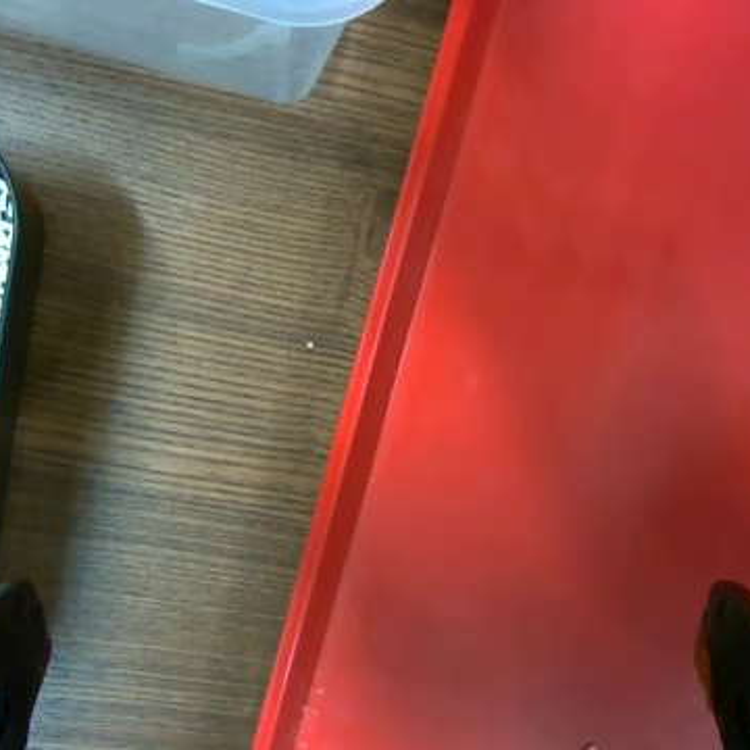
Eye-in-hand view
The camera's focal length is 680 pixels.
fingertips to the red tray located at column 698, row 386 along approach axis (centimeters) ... 12
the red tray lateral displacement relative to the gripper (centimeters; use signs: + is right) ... 10
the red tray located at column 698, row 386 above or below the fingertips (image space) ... above
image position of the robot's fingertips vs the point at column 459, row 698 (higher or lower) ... higher
